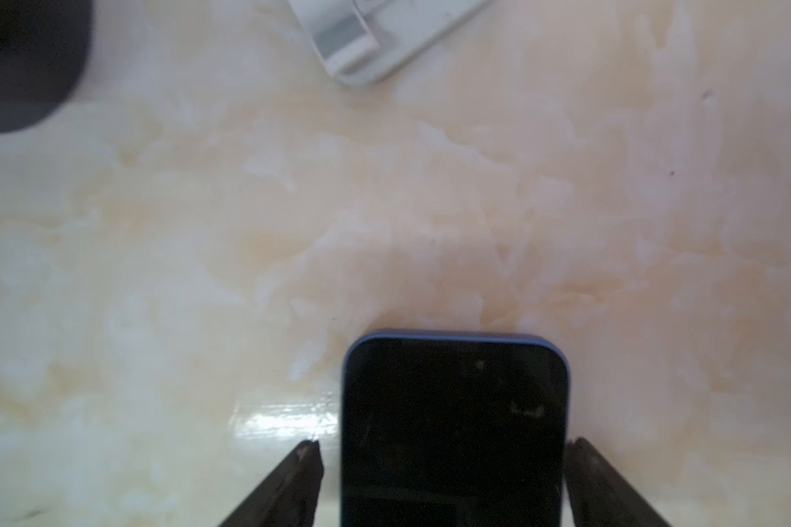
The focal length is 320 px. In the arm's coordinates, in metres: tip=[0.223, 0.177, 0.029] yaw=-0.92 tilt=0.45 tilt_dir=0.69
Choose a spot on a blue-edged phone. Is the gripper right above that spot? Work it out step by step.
Blue-edged phone: pixel (454, 420)
Spot straight below the gripper: (441, 448)
Offset right in the picture ≈ 0.004 m
Offset up in the picture ≈ 0.008 m
Picture right, in the arm's axes = (cos(yaw), sin(yaw)) = (cos(-0.92), sin(-0.92)) = (0.606, -0.796)
Picture up, in the arm's axes = (-sin(yaw), cos(yaw)) = (0.796, 0.606)
Move = offset right × picture right + offset up × picture up = 0.004 × (0.606, -0.796) + 0.008 × (0.796, 0.606) = (0.009, 0.002) m
New position = tip + move = (0.223, 0.177) + (0.009, 0.002) = (0.232, 0.179) m
Distance to move = √(0.009² + 0.002²) = 0.009 m
Lined up (within 0.02 m)? 0.009 < 0.02, so yes
